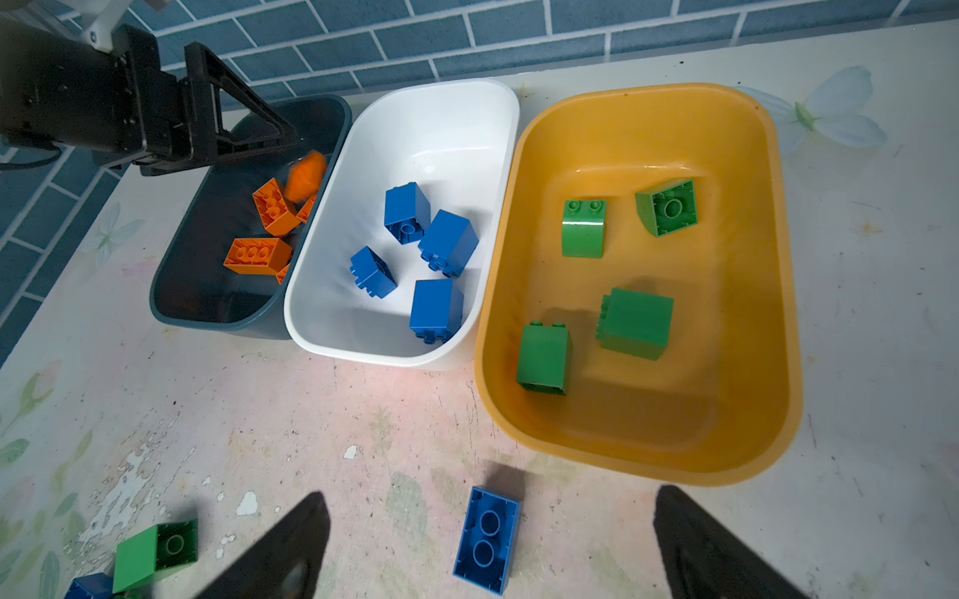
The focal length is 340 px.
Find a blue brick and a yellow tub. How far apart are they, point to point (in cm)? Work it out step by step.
Blue brick: at (487, 539), depth ≈ 21.7 cm
Yellow tub: at (648, 90), depth ≈ 24.4 cm
Gap in the image plane ≈ 31.0 cm
Depth gap = 24.4 - 21.7 = 2.7 cm
Distance = √(gap in the image plane² + depth gap²) = √(31.0² + 2.7²) = 31.1 cm
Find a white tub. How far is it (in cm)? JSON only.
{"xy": [441, 104], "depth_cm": 32.4}
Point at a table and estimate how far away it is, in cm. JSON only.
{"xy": [311, 415], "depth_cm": 30.0}
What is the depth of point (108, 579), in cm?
28.6
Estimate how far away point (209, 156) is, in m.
0.247
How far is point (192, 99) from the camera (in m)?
0.215
